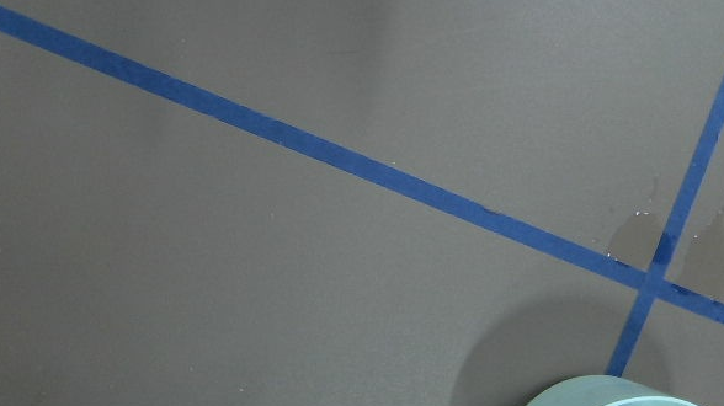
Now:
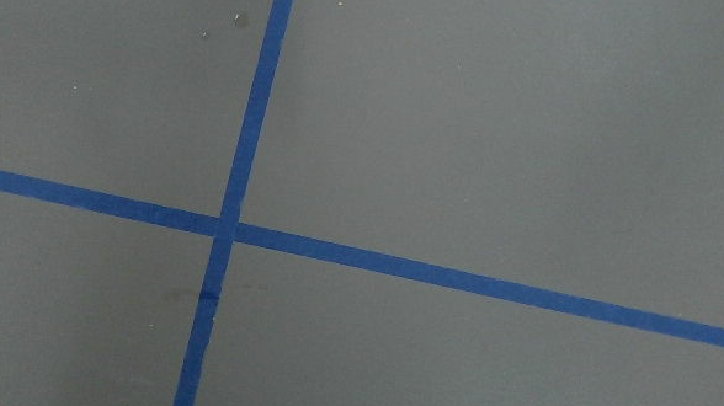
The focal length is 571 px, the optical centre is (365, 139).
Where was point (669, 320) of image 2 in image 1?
[380, 167]
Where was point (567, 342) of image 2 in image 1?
[248, 168]
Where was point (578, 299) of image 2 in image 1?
[271, 121]
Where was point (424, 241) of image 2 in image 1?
[85, 13]
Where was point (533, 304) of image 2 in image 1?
[214, 116]
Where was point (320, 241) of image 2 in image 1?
out of view
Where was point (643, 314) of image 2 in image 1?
[349, 153]
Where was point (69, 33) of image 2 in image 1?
out of view
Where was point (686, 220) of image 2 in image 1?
[425, 55]
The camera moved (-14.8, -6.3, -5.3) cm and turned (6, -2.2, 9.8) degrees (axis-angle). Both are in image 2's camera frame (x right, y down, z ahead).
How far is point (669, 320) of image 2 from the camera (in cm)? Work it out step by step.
In image 1: (380, 167)
Lens distortion: small
Without the rotation = (380, 167) rotated by (-6, 2.2, -9.8) degrees = (412, 222)
Parallax in x = 412 - 669 = -257 px
Pixels from centre = 412 - 365 = 47 px
Depth = (focal length * move right - pixels from centre * move ahead) / parallax = (571 * (-14.8) - 47 * (-5.3)) / (-257) = (-8450.8 - (-249.1)) / (-257) = -8201.7 / (-257) = 31.9 cm
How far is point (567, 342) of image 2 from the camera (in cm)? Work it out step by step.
In image 1: (248, 168)
Lens distortion: small
Without the rotation = (248, 168) rotated by (-6, 2.2, -9.8) degrees = (281, 246)
Parallax in x = 281 - 567 = -286 px
Pixels from centre = 281 - 365 = -84 px
Depth = (focal length * move right - pixels from centre * move ahead) / parallax = (571 * (-14.8) - (-84) * (-5.3)) / (-286) = (-8450.8 - 445.2) / (-286) = -8896 / (-286) = 31.1 cm
